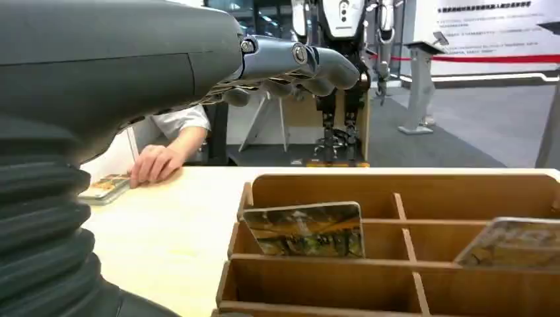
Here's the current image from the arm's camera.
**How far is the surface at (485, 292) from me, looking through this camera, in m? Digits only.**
0.131

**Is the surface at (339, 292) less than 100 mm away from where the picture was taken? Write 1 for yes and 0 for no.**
0

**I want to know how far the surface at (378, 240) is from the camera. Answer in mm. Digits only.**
155

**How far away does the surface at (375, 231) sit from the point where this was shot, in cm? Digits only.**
15.3

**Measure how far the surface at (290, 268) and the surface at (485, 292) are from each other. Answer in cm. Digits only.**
9.1

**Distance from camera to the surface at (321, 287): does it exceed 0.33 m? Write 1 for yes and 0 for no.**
0

